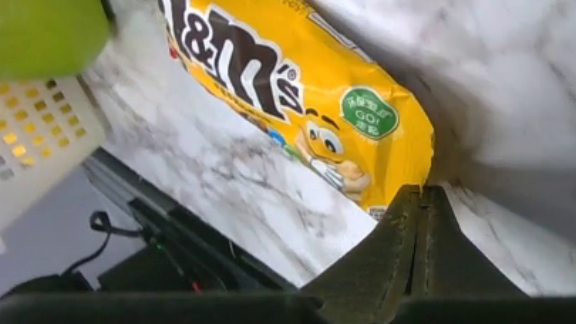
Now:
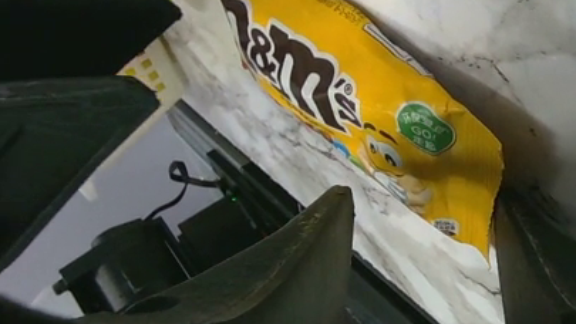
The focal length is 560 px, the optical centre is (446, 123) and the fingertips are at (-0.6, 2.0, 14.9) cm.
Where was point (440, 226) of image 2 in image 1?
[374, 214]
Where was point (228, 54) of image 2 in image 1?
[158, 93]
